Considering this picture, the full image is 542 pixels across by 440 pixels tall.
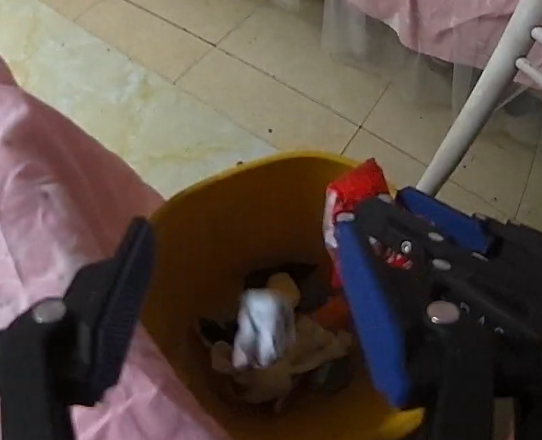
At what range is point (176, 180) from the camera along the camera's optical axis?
3.377 feet

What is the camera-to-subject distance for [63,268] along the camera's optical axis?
167mm

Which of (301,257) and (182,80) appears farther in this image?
(182,80)

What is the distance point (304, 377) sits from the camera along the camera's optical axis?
1.470ft

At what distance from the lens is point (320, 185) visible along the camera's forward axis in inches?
13.84

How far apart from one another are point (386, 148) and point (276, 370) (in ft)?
2.645

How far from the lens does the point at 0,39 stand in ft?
3.920

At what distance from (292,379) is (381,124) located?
2.786 feet

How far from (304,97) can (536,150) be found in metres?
0.724

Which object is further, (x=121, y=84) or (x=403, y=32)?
(x=121, y=84)

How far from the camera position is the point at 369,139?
109.8 centimetres

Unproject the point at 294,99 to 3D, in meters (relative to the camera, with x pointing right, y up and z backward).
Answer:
(0.067, 0.328, -1.136)

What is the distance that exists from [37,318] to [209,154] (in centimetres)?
100.9

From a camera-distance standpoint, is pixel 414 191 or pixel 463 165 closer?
pixel 414 191

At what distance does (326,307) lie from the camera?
0.450m

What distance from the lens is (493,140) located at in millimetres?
1104

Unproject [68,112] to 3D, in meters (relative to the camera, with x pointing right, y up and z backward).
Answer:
(-0.577, 0.287, -1.089)
